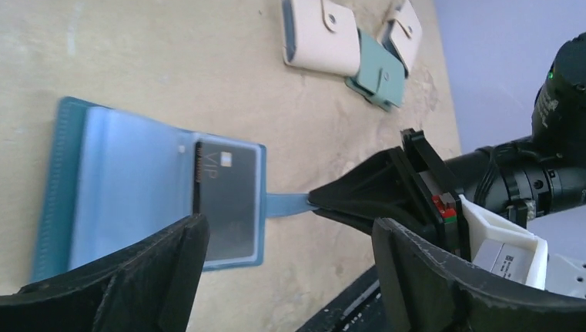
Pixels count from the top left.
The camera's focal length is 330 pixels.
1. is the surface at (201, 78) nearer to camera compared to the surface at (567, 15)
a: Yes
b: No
a
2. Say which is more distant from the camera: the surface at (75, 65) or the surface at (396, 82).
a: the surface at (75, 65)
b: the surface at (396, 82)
b
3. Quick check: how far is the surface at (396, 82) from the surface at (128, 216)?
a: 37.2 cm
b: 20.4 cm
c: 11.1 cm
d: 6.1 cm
a
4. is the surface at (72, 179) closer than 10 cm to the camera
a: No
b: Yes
a
